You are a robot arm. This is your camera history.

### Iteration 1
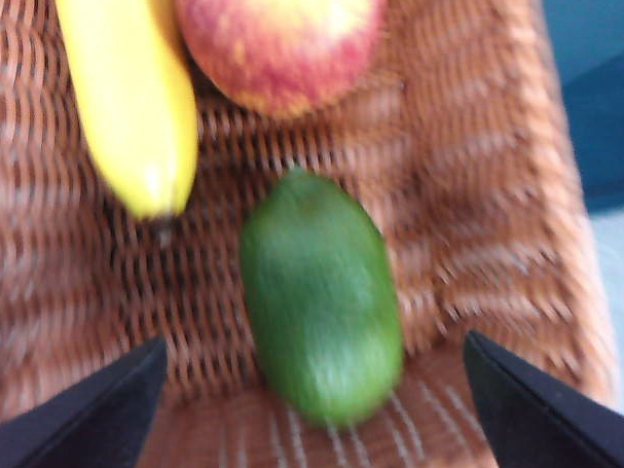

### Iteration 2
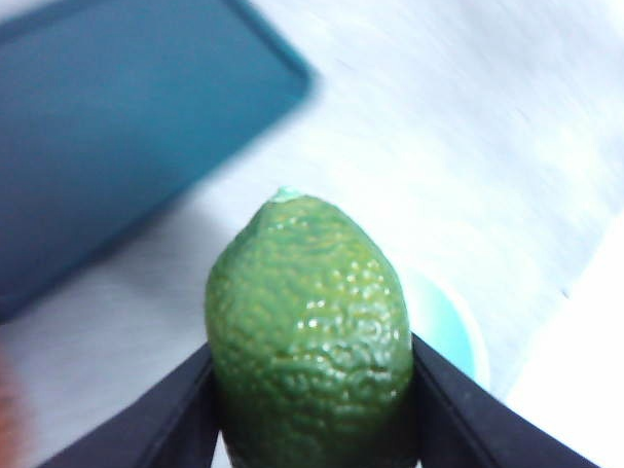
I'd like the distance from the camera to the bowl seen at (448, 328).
267 mm, roughly.
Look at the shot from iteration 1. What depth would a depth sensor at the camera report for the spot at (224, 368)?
Looks like 192 mm.
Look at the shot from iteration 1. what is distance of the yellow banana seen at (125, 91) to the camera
Looks like 154 mm.
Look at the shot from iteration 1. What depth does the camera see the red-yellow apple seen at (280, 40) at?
It's about 140 mm away.
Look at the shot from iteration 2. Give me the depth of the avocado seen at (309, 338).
84 mm.
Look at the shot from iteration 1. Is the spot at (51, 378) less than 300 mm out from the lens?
Yes
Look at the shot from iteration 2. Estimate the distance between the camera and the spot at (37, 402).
I'd estimate 239 mm.
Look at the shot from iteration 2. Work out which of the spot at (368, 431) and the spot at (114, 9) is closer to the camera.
That's the spot at (368, 431).
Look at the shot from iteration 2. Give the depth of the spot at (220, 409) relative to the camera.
Roughly 103 mm from the viewpoint.
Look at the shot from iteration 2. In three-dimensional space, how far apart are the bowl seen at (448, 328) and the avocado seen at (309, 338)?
Around 203 mm, point to point.
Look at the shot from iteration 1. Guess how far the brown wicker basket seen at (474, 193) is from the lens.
I'd say 177 mm.
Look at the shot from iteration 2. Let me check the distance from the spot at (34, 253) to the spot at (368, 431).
I get 242 mm.
